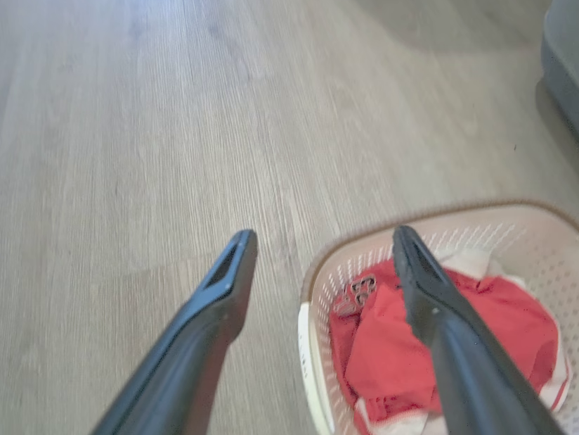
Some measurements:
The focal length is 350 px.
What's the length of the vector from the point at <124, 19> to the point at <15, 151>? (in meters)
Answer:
The distance from the point at <124, 19> to the point at <15, 151> is 0.359 m.
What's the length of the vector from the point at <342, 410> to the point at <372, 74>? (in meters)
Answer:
The distance from the point at <342, 410> to the point at <372, 74> is 0.537 m.
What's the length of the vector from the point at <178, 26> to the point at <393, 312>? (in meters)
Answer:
The distance from the point at <178, 26> to the point at <393, 312> is 0.725 m.
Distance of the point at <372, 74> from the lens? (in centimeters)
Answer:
From where the picture was taken, the point at <372, 74> is about 61.0 cm away.
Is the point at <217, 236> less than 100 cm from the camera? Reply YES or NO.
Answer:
YES
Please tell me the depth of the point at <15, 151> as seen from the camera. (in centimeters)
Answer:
The point at <15, 151> has a depth from the camera of 67.5 cm.
